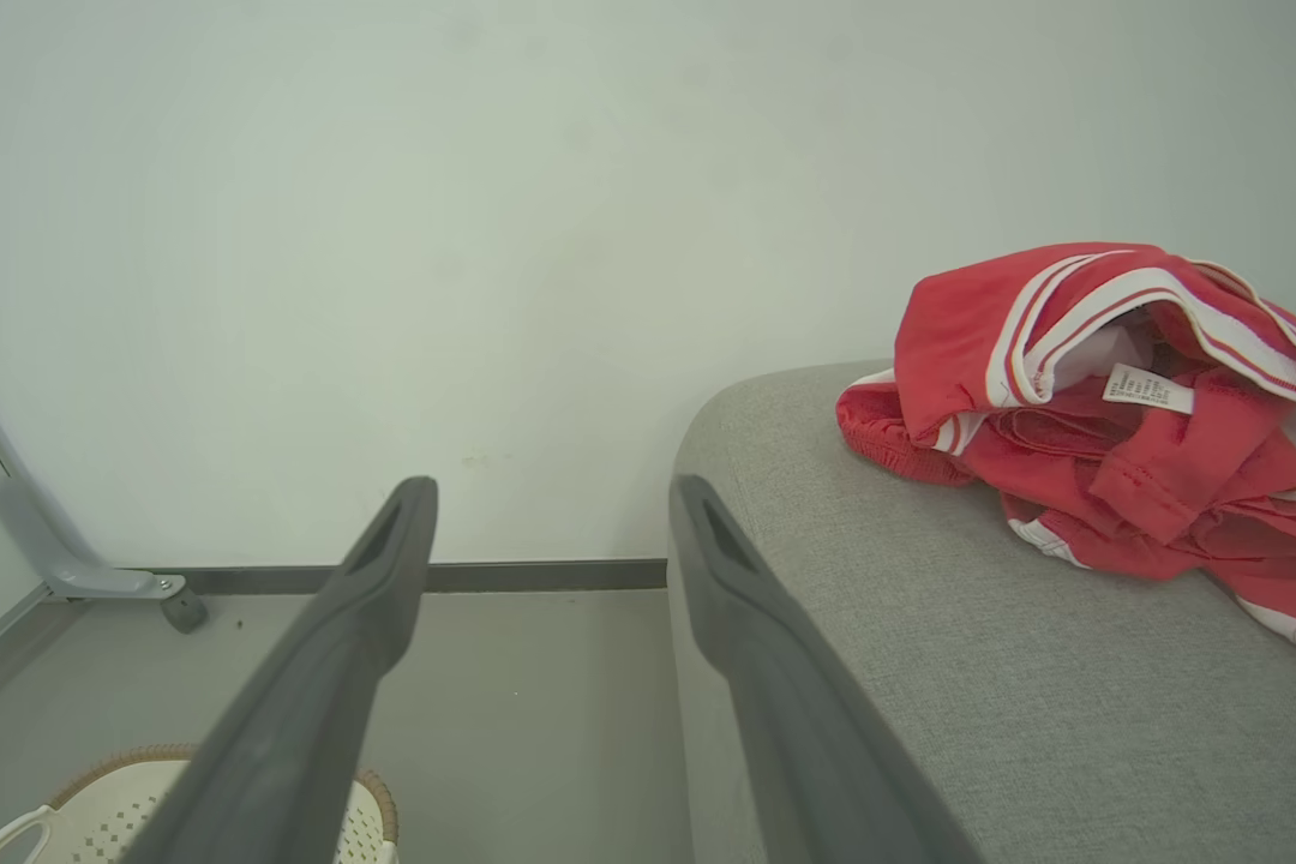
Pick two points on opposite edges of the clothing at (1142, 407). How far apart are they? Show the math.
Physical size: about 14.1 cm
Endpoints: (1078, 565), (1202, 263)
Apparent size = sqrt((1202 - 1078)^2 + (565 - 263)^2) = 326 px
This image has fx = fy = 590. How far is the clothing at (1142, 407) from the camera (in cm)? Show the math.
Distance = focal length * physical size / apparent size = 590 * 14.1 / 326 = 25.5 cm
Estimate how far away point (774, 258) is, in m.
0.55
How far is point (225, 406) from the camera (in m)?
0.70
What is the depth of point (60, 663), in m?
0.77
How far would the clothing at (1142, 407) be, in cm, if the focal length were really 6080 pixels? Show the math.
Distance = focal length * physical size / apparent size = 6080 * 14.1 / 326 = 263.0 cm
